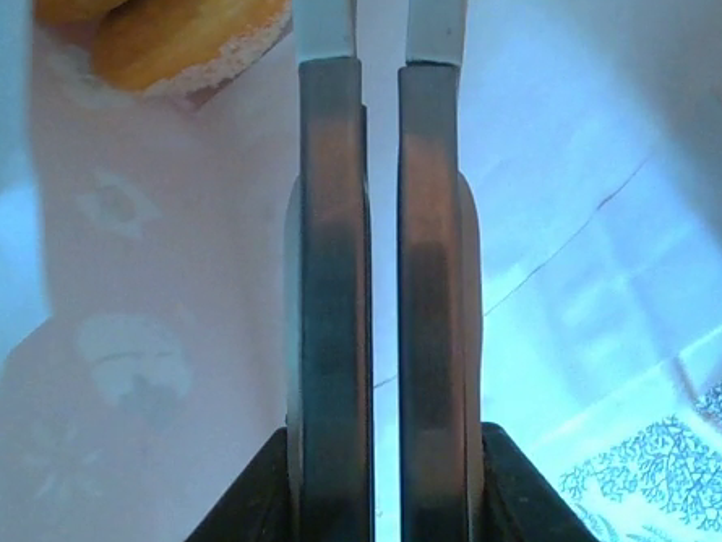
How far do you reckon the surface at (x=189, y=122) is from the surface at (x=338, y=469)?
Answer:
About 23.9 cm
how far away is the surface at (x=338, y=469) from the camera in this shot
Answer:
About 7.6 cm
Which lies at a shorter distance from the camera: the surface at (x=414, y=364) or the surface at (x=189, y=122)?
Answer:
The surface at (x=414, y=364)
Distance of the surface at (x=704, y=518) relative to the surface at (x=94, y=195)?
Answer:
About 24.6 cm
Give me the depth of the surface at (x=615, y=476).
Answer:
About 24.4 cm
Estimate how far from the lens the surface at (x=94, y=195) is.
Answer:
About 21.9 cm
